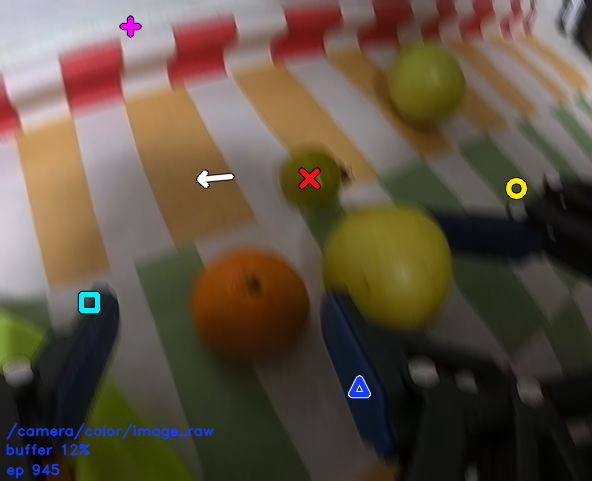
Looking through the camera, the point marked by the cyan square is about 0.099 m away.
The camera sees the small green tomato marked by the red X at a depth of 0.166 m.
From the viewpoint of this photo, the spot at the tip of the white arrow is 0.181 m away.
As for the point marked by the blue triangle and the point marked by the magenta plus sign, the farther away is the point marked by the magenta plus sign.
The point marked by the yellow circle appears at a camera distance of 0.217 m.
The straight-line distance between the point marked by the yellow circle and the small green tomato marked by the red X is 0.143 m.
